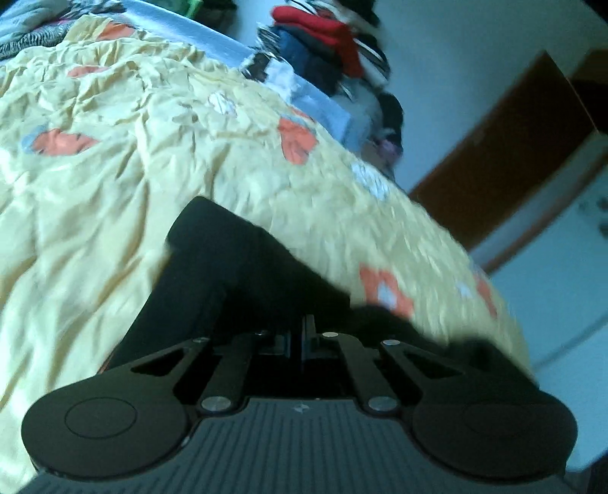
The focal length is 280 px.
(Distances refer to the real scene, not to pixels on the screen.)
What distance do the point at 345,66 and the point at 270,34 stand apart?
519 millimetres

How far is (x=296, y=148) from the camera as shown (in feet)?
1.522

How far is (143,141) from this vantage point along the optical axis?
264mm

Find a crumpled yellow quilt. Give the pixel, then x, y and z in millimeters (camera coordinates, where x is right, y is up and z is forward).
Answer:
(95, 198), at (-175, 49, 191)

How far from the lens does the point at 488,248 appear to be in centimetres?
227.4

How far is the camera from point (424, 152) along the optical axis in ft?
7.198

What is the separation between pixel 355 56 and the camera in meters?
1.454

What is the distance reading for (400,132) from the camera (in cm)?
201.2

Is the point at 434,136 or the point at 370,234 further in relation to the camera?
the point at 434,136

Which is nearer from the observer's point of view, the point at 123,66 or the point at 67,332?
the point at 67,332

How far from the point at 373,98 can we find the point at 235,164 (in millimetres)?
1845

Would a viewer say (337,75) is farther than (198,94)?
Yes

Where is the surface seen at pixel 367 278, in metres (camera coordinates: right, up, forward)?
(0.083, -0.029, 0.350)

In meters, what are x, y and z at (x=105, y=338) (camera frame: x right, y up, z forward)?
(-0.128, -0.054, 0.147)

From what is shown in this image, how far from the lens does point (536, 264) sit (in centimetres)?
109.6

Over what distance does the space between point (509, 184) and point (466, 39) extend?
1.348 m

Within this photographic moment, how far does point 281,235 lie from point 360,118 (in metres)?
1.681

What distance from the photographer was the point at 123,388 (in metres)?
0.057
